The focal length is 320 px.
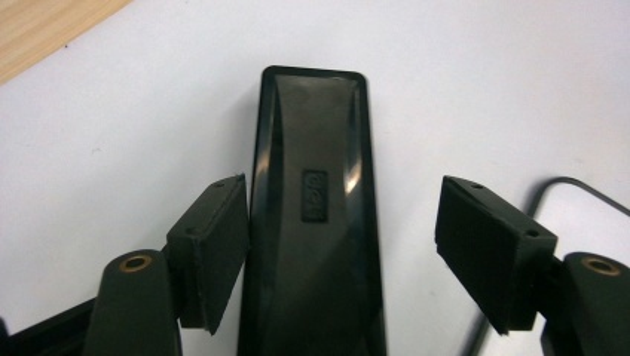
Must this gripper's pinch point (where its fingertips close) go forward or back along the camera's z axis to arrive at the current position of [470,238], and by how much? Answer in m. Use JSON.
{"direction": "back", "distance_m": 0.030}

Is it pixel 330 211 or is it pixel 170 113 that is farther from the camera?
pixel 170 113

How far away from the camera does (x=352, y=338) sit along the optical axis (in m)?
0.108

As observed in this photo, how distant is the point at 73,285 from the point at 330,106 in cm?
13.1

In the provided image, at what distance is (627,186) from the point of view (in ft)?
0.591

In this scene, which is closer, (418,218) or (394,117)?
(418,218)

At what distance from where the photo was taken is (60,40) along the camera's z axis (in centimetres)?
17.7

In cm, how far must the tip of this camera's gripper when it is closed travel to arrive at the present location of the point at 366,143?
3.6

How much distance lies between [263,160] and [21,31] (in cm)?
16.0

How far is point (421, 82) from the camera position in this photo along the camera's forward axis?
0.194 metres

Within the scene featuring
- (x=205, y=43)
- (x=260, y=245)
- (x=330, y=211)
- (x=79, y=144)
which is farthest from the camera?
(x=205, y=43)

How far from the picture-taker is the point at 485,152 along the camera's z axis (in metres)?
0.179

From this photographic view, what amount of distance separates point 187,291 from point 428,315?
0.113m

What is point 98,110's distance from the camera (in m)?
0.164

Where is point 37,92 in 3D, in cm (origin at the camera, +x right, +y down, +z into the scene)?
(-14.2, -4.4, 16.4)

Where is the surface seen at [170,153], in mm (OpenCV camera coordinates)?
(-72, -12, 159)

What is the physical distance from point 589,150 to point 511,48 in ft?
0.266

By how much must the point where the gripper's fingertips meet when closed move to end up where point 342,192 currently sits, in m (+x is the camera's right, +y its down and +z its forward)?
(0.001, -0.002, 0.014)

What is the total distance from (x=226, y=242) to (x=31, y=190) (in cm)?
12.6

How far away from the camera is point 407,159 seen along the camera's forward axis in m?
0.172

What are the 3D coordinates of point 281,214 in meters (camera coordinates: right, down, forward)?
(-0.012, 0.013, 0.118)

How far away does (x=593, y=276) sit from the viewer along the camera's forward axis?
6.0 cm

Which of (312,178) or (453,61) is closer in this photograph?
(312,178)

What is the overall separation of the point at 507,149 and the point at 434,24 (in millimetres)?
97

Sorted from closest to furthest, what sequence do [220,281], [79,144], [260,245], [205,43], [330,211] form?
1. [220,281]
2. [260,245]
3. [330,211]
4. [79,144]
5. [205,43]

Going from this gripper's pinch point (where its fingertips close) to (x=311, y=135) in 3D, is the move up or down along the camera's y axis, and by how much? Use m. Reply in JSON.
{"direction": "up", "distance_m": 0.025}

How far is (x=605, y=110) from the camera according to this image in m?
0.201
